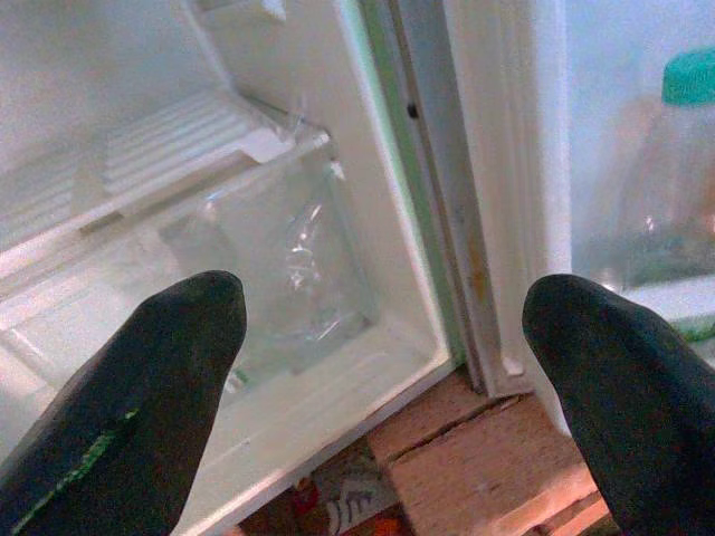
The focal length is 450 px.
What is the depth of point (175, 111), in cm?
41.5
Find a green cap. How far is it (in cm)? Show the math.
Location: (688, 75)
Opposite edges: (688, 51), (688, 105)
Apparent span = 105 - 51 = 54 px
Real span ≈ 2.5 cm
Depth = focal length · real span / apparent span = 450 · 2.5 / 54 = 20.8 cm
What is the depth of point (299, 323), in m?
0.46
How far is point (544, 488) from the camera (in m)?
0.38
